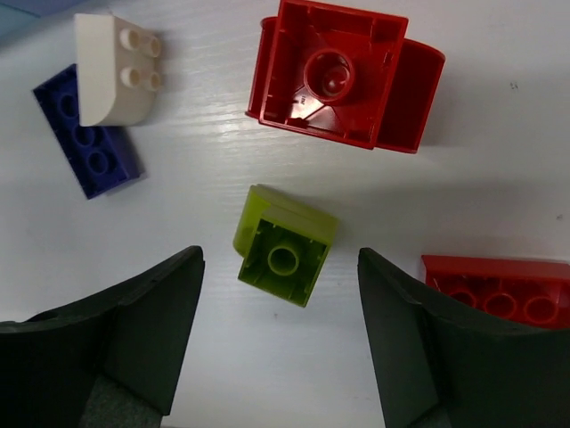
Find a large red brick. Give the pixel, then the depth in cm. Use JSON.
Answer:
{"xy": [342, 72], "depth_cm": 9.1}

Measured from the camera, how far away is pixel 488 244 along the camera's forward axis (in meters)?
0.164

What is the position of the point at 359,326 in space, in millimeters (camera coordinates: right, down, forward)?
(36, 62, 188)

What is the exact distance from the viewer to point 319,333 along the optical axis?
7.62 inches

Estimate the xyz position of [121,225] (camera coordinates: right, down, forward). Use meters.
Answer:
(-0.101, 0.008, 0.204)

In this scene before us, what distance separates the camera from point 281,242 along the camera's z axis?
14.3cm

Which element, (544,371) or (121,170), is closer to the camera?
(544,371)

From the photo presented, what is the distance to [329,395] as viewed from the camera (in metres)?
0.202

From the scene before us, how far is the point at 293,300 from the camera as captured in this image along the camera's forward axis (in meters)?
0.146

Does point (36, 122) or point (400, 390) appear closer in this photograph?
point (400, 390)

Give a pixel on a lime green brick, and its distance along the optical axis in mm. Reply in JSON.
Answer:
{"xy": [283, 243], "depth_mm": 142}

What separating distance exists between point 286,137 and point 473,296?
11.1 centimetres

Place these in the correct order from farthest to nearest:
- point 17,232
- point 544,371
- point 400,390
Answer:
point 17,232
point 400,390
point 544,371

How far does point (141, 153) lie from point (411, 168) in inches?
5.59

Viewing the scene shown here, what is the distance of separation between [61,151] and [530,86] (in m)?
0.228

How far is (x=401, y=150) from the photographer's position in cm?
11.3

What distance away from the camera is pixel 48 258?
0.222 m

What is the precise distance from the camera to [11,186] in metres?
0.215

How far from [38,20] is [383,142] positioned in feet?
0.645

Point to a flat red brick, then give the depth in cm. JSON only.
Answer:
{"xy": [499, 289], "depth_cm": 14.8}
